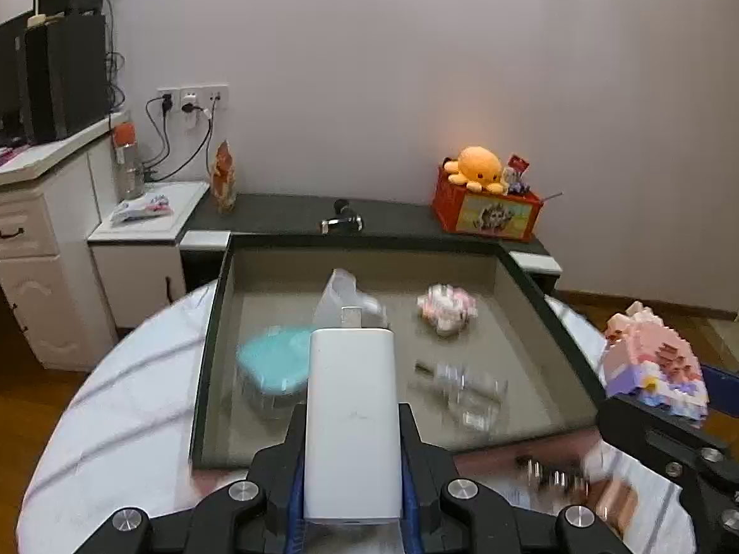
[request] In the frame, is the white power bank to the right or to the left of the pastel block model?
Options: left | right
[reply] left
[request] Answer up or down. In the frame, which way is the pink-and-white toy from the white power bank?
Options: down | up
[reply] up
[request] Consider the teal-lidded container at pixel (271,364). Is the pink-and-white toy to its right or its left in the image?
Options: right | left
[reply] right
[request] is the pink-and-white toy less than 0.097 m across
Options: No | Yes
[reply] Yes
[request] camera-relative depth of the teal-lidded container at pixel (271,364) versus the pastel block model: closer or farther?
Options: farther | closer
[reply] farther
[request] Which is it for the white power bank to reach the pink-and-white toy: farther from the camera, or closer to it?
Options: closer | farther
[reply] farther
